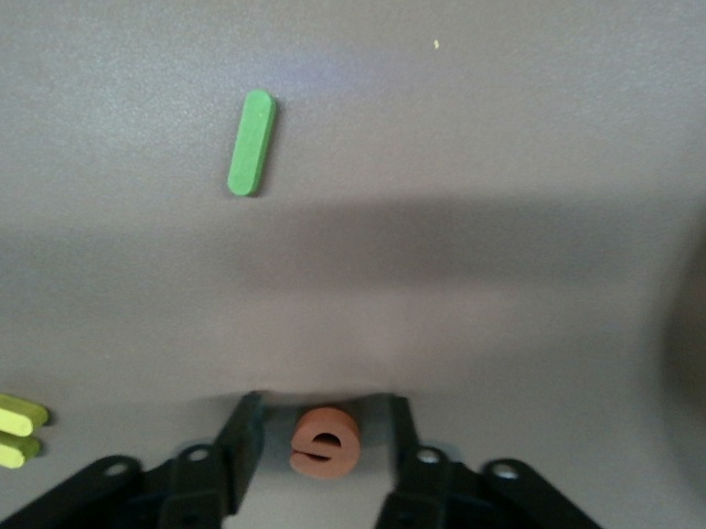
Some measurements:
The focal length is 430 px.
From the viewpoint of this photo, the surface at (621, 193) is 0.140 metres away.
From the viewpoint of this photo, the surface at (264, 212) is 0.140 metres away.
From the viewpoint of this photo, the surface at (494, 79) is 0.132 metres away.
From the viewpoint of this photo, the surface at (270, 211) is 0.140 metres away.
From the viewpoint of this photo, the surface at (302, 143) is 0.136 metres away.
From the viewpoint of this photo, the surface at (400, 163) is 0.137 metres away.
